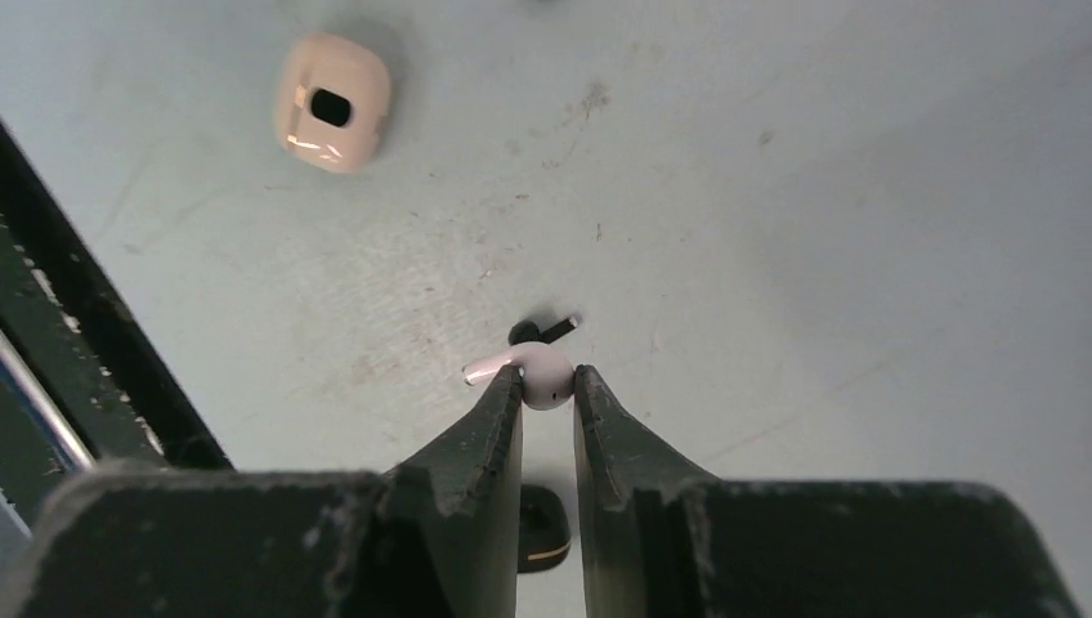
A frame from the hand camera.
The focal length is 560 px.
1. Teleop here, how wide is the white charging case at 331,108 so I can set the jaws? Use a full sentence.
For the white charging case at 331,108, the width is 1.8 inches.
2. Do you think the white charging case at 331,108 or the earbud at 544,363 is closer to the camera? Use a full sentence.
Of the white charging case at 331,108 and the earbud at 544,363, the one in front from the camera's view is the earbud.
